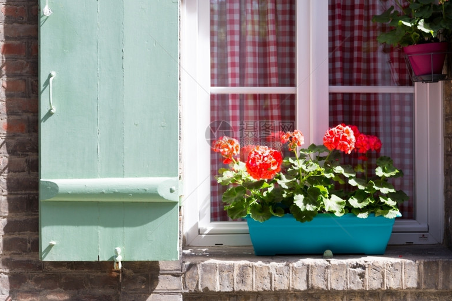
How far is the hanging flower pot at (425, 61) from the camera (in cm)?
232.4
